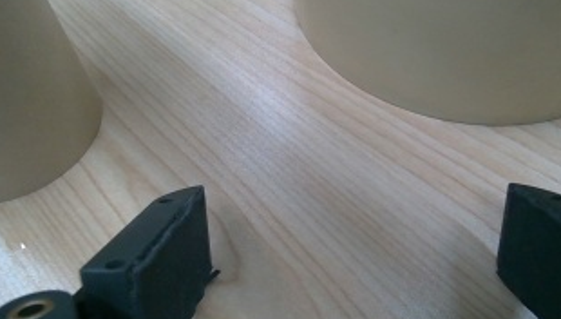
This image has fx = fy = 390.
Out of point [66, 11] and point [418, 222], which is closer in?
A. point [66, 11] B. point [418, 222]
B.
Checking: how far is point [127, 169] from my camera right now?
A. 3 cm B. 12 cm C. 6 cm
B.
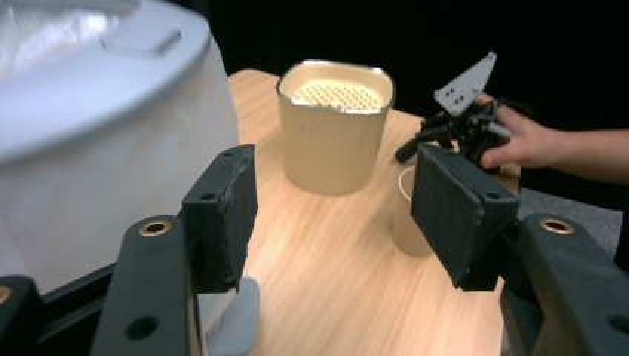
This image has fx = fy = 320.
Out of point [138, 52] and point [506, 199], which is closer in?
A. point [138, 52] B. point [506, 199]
B.
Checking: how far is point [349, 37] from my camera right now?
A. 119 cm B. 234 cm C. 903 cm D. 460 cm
A.
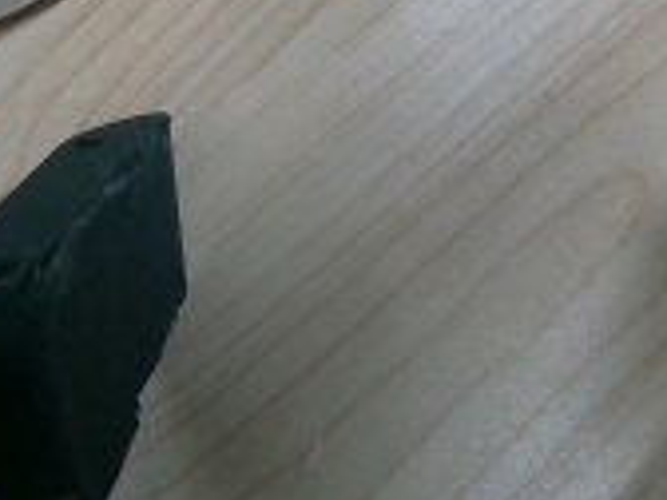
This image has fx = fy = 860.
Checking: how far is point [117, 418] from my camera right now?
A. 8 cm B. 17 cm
A.
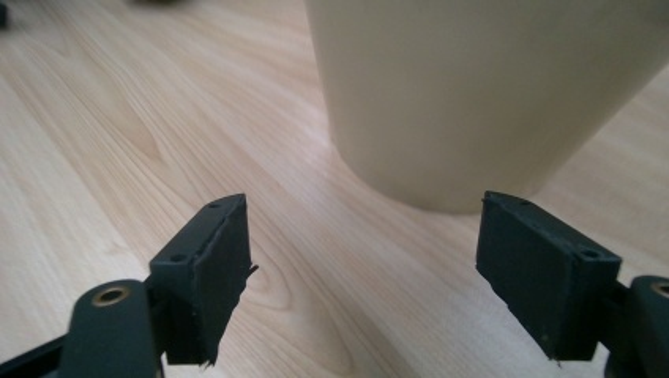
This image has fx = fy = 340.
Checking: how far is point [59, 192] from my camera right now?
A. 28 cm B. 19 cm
B.
